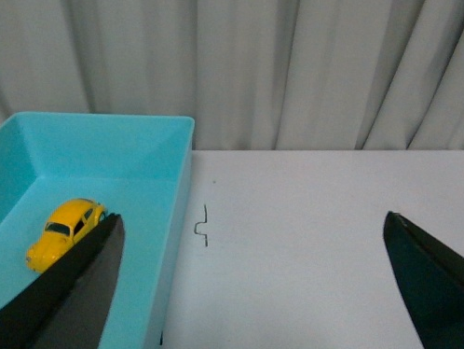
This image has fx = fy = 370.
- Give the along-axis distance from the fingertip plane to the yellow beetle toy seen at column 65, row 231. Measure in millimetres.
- I'd say 215 millimetres.
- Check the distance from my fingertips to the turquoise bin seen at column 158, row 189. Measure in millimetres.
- 421 millimetres away.
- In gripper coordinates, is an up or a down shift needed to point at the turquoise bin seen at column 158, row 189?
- Move the gripper down.
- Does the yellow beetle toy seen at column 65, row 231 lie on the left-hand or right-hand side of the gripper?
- Going by the photo, left.
